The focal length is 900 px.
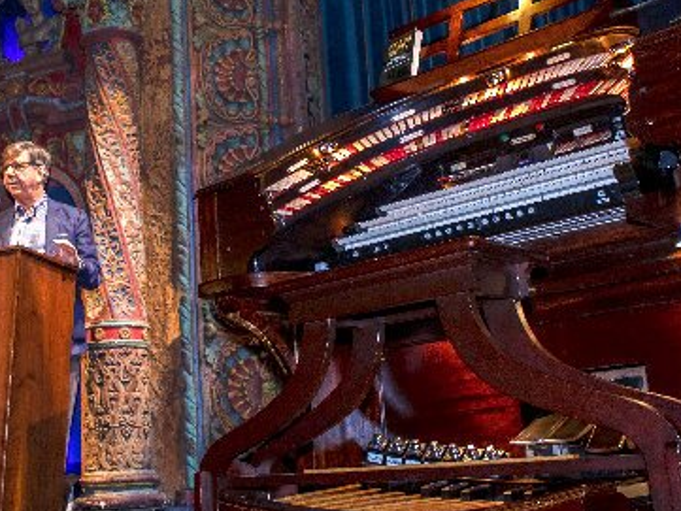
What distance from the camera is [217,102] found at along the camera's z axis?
472cm

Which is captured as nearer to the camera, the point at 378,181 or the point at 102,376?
the point at 378,181

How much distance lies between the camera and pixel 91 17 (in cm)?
493

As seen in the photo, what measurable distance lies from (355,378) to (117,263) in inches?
122

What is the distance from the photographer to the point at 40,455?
2887 millimetres

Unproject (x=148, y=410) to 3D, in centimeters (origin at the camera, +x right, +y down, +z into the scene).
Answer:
(-97, 78, 451)

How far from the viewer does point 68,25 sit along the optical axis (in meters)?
5.48

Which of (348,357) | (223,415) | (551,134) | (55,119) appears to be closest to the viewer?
(551,134)

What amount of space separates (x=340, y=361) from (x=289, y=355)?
0.18 m

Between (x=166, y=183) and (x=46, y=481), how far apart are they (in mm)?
2123

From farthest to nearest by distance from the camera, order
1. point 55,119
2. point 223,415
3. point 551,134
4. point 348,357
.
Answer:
point 55,119, point 223,415, point 348,357, point 551,134

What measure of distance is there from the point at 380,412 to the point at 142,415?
208 centimetres

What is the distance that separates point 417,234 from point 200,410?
2670mm

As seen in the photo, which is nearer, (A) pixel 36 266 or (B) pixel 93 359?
(A) pixel 36 266

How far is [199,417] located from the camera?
4.48 meters

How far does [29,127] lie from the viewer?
217 inches

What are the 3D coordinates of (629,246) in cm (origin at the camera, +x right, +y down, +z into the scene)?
(58, -2, 188)

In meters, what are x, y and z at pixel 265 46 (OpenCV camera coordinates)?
(-0.40, -1.12, 4.74)

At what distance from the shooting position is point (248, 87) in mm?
4698

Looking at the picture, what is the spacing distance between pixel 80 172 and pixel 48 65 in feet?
2.42

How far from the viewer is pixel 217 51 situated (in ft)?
15.7

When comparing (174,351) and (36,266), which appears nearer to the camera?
(36,266)

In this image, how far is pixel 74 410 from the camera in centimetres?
487
